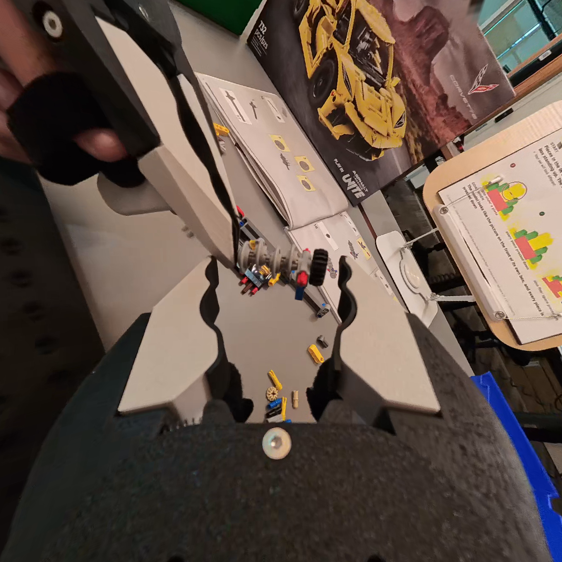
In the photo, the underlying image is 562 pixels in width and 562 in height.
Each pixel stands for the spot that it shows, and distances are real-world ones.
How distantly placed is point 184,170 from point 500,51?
564.3 cm

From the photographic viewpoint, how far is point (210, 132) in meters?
0.138

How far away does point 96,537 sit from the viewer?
3.8 cm

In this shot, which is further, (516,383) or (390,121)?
(516,383)

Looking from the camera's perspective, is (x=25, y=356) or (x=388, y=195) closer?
(x=25, y=356)

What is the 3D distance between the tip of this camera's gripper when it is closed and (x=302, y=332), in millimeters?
161

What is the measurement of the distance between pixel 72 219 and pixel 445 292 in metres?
3.111

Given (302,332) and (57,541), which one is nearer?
(57,541)

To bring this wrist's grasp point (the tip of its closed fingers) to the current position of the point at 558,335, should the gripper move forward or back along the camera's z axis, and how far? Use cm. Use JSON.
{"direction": "forward", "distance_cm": 21.1}

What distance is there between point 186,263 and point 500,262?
1.551 feet

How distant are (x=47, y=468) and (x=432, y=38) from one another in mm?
543

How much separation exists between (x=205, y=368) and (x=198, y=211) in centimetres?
7.3

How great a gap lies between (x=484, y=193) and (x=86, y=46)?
50.7 cm

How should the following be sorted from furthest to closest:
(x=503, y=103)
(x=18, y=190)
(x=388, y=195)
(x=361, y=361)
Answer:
(x=388, y=195)
(x=503, y=103)
(x=18, y=190)
(x=361, y=361)

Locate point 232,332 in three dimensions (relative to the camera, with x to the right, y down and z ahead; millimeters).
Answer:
(-48, 51, 234)

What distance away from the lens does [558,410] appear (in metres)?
2.629

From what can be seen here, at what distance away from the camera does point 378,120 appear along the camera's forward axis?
1.337 ft

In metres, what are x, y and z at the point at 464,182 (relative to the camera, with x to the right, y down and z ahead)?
(0.307, -0.165, 0.394)

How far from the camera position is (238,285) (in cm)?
25.7

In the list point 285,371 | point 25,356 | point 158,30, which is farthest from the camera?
point 285,371

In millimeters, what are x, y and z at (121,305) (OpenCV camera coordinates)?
(-124, 19, 184)

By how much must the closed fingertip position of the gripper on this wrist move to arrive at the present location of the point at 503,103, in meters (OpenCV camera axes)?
(0.310, -0.232, 0.176)

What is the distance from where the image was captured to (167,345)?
3.02 inches

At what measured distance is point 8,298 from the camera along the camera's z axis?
0.133m

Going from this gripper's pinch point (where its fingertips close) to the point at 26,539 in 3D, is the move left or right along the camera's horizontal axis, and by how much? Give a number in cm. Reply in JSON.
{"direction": "left", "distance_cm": 4.3}

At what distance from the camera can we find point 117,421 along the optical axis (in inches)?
2.25

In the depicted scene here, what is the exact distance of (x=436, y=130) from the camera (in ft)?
1.233
